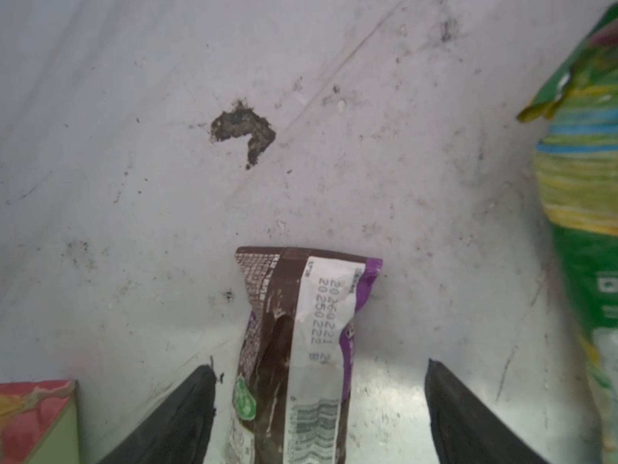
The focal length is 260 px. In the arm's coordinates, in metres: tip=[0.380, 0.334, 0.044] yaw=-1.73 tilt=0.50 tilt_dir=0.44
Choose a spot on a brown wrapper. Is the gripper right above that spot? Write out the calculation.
Brown wrapper: at (295, 324)
Spot straight below the gripper: (314, 375)
Error right in the image ≈ -0.006 m
Error up in the image ≈ 0.017 m
Image right, in the arm's axes = (cos(yaw), sin(yaw)) = (cos(-1.73), sin(-1.73)) = (-0.159, -0.987)
Image up, in the arm's axes = (-sin(yaw), cos(yaw)) = (0.987, -0.159)
Move = error right × image right + error up × image up = -0.006 × (-0.159, -0.987) + 0.017 × (0.987, -0.159) = (0.018, 0.003) m
New position = tip + move = (0.380, 0.334) + (0.018, 0.003) = (0.398, 0.337) m
Distance to move = √(0.018² + 0.003²) = 0.018 m
Lined up (within 0.02 m)? 0.018 < 0.02, so yes
